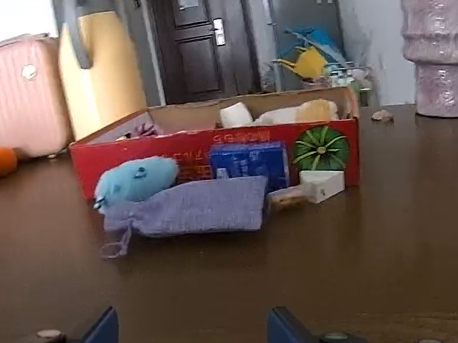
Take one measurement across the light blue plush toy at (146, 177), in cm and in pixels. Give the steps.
True span ≈ 8.6 cm
Opposite edges: (94, 192), (178, 169)
Apparent span = sqrt((178 - 94)^2 + (192 - 169)^2) = 87 px
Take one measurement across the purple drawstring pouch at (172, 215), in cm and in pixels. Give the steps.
True span ≈ 14.1 cm
Opposite edges: (104, 228), (266, 198)
Apparent span = sqrt((266 - 104)^2 + (228 - 198)^2) = 165 px
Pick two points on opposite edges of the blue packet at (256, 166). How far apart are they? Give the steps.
True span ≈ 7.4 cm
Opposite edges: (211, 169), (287, 165)
Apparent span = sqrt((287 - 211)^2 + (169 - 165)^2) = 76 px
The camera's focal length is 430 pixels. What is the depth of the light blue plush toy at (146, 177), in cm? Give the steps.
Distance = focal length * true span / apparent span = 430 * 8.6 / 87 = 42.5 cm
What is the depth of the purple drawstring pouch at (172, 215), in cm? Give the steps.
Distance = focal length * true span / apparent span = 430 * 14.1 / 165 = 36.7 cm
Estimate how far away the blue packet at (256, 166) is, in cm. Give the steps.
Distance = focal length * true span / apparent span = 430 * 7.4 / 76 = 41.9 cm
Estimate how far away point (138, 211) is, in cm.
37.7
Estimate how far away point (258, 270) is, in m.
0.304
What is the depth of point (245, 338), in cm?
23.9
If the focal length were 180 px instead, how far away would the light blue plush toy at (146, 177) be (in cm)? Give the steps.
Distance = focal length * true span / apparent span = 180 * 8.6 / 87 = 17.8 cm
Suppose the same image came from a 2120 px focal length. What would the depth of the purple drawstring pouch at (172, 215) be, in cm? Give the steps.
Distance = focal length * true span / apparent span = 2120 * 14.1 / 165 = 181.2 cm
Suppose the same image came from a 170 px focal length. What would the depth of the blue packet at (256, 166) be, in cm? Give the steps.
Distance = focal length * true span / apparent span = 170 * 7.4 / 76 = 16.6 cm
